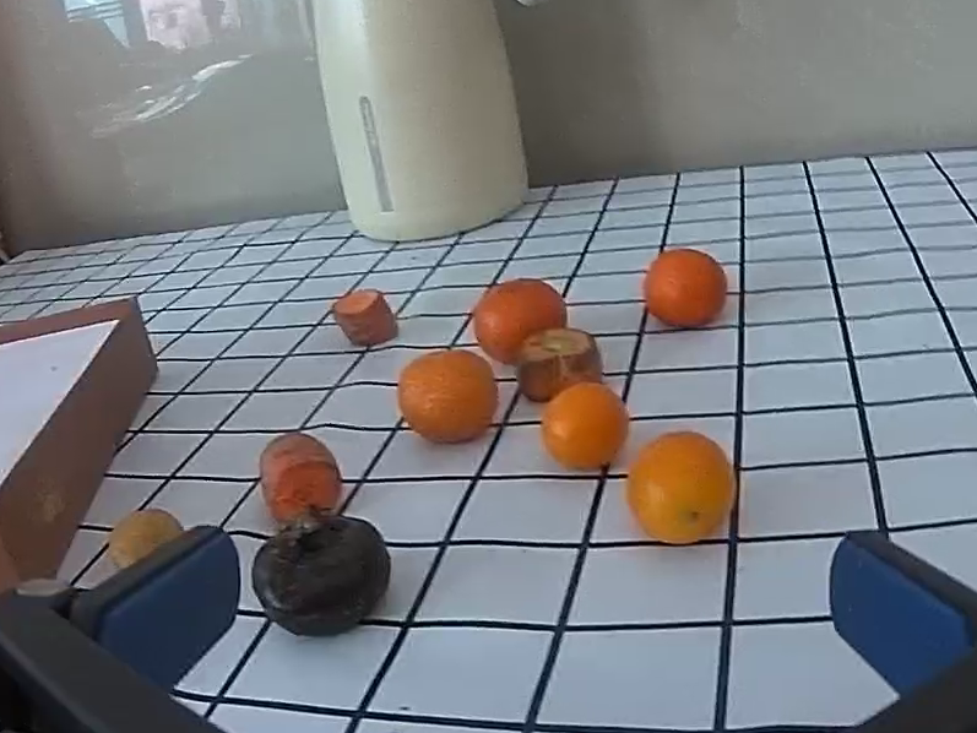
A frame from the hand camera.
Would a left-to-right scan of this photo reach the dark round fruit at (325, 570) before the orange at (679, 476)?
[a] yes
[b] no

[a] yes

Suppose the orange at (679, 476) and the dark round fruit at (325, 570) swapped positions. From the camera's view, which side of the orange at (679, 476) would the dark round fruit at (325, 570) sit on, right or left?
[a] right
[b] left

[a] right

Which of the orange at (679, 476) or the cream thermos jug would be the wrong answer to 'which is bigger in real life?'
[a] the cream thermos jug
[b] the orange

[b] the orange

Suppose someone stood far beyond both objects, looking straight back toward the camera. Which would be farther from them, the dark round fruit at (325, 570) or the cream thermos jug?
[a] the cream thermos jug
[b] the dark round fruit

[b] the dark round fruit

If a slot were cut just big enough for the orange at (679, 476) to pass through lying flat, could the cream thermos jug also pass through it?
[a] yes
[b] no

[b] no

Suppose someone insists the cream thermos jug is not closer to the camera than the orange at (679, 476). Are they right or wrong?
[a] wrong
[b] right

[b] right

